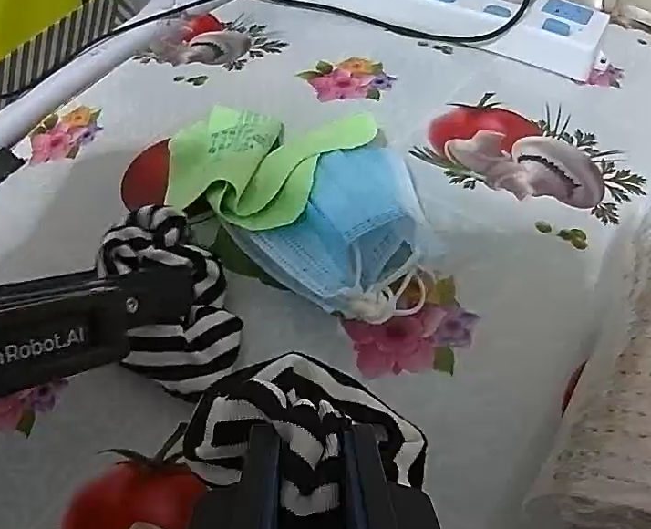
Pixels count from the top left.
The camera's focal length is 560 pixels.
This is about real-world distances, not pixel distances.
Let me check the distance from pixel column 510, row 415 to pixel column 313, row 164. They're about 123 mm apart.
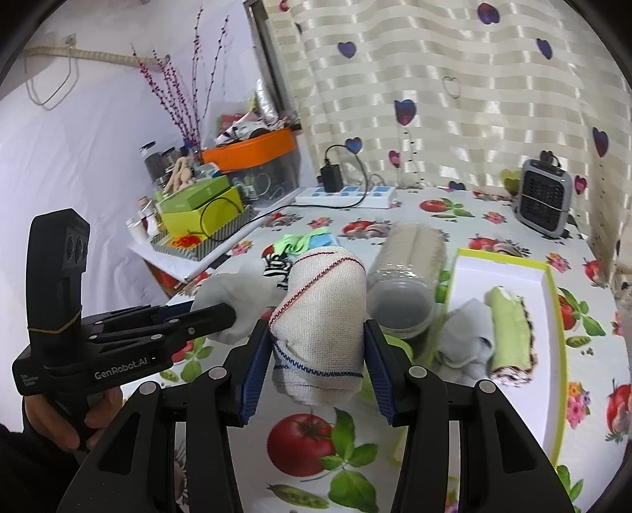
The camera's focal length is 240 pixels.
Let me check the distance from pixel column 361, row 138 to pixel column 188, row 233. They're about 550 mm apart.
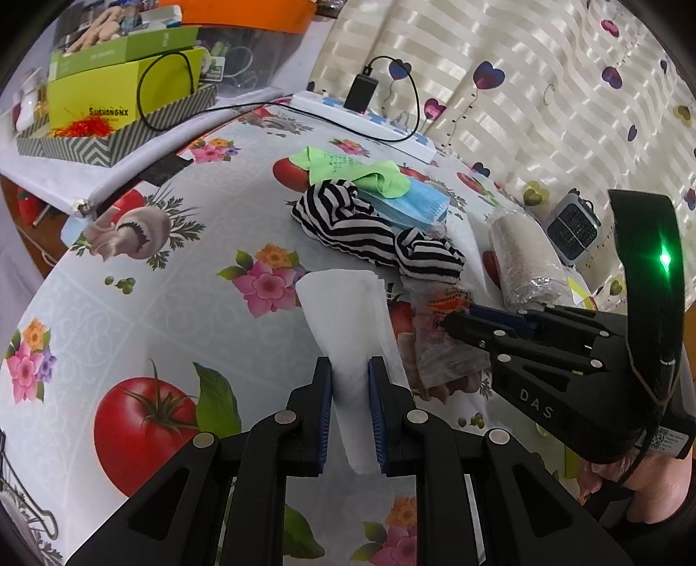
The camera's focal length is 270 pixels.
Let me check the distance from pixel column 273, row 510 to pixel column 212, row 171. They're about 250 mm apart.
